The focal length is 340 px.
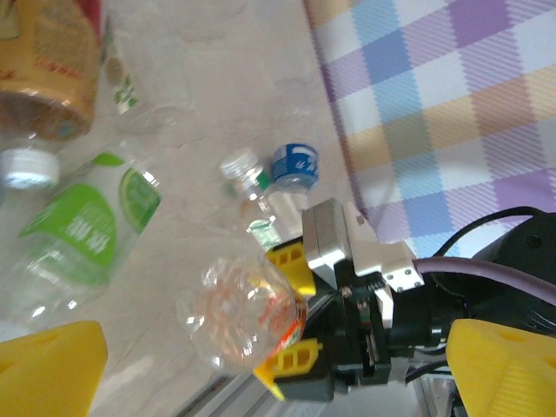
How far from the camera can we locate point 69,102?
0.211 meters

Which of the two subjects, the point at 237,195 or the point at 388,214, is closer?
the point at 237,195

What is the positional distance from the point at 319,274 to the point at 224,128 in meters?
0.286

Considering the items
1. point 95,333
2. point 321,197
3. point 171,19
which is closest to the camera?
point 95,333

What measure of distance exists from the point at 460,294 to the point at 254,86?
40.0cm

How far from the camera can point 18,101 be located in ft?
0.654

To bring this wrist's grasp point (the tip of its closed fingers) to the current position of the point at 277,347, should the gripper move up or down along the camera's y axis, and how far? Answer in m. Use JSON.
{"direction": "down", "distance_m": 0.037}

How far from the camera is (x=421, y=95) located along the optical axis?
703mm

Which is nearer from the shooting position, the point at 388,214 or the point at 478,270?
the point at 478,270

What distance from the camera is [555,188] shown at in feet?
2.016

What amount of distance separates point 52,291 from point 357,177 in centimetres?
70.0

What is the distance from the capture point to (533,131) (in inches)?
24.23

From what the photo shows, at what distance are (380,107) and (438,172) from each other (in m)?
0.188

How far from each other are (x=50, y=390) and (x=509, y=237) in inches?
7.71

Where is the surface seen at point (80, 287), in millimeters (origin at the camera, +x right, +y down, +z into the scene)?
(-117, 48, 205)

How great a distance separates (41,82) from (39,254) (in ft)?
0.332

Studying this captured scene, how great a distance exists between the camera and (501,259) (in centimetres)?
16.9

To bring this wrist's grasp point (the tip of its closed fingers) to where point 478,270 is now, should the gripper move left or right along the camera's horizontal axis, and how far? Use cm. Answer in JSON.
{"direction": "right", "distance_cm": 10.2}

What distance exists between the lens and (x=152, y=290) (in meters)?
0.300

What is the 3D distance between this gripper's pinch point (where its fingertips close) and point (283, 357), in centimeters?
14.2

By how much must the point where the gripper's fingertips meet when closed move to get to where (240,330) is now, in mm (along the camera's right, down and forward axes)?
(-17, 26, 78)

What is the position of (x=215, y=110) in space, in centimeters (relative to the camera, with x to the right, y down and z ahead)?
(-7.0, -12.1, 41.9)

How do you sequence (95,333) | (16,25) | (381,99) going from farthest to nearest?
1. (381,99)
2. (16,25)
3. (95,333)

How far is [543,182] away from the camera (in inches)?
24.48

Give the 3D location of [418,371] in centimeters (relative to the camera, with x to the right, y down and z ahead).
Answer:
(33.0, 36.8, 76.9)

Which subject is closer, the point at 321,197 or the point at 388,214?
the point at 321,197

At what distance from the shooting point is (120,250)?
0.225 m
